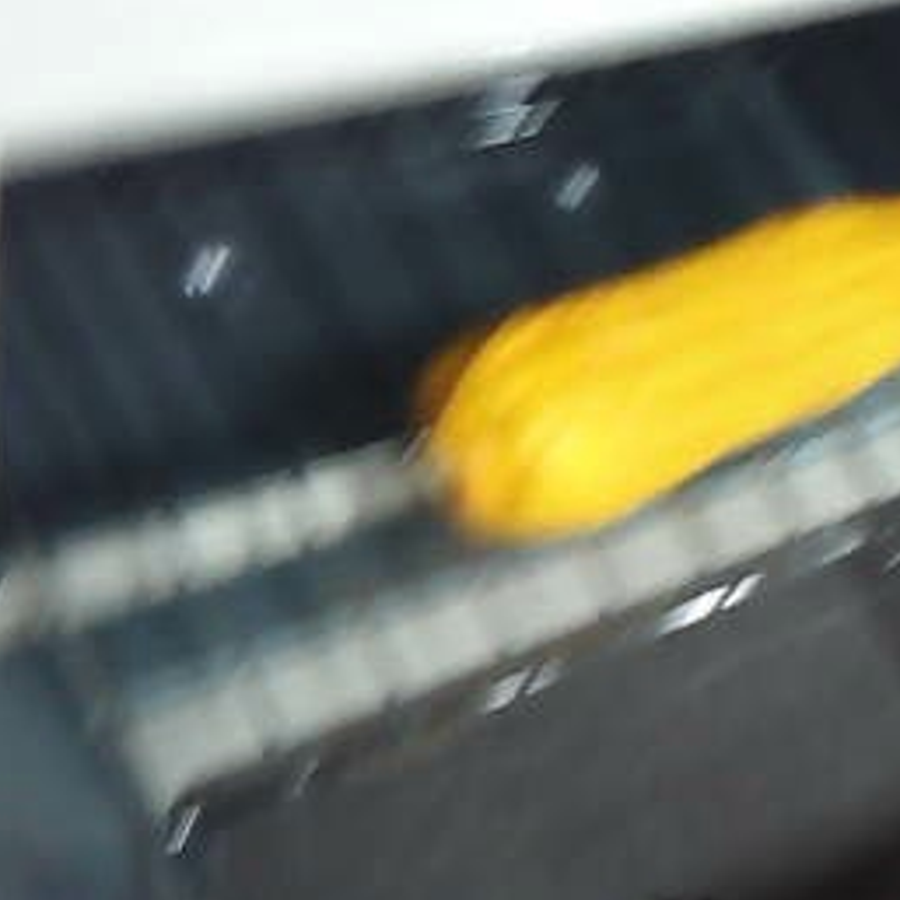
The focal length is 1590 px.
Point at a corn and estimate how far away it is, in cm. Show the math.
Position in the image: (691, 358)
Opposite edges: (654, 267), (745, 449)
Span in the image = √((745 − 654)² + (449 − 267)²) = 203 px
True span ≈ 3.8 cm
Distance = focal length × true span ÷ span in the image = 1590 × 3.8 ÷ 203 = 29.8 cm
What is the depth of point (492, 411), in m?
0.262
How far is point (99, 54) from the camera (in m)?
0.148
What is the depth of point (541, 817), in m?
0.359
